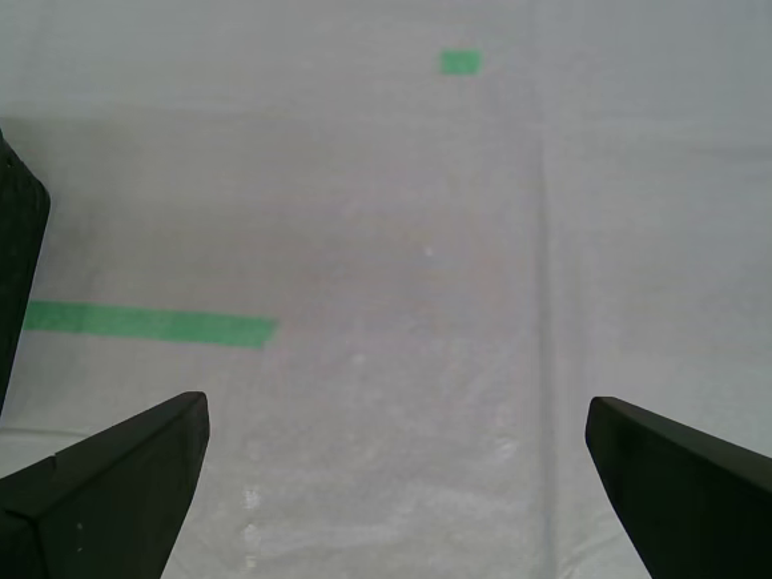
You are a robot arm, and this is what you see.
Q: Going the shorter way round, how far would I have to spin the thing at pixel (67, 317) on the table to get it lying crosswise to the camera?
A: approx. 4°
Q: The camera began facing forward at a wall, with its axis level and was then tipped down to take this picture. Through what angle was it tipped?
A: approx. 70°
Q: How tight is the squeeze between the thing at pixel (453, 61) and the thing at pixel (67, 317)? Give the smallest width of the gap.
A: approx. 215 millimeters
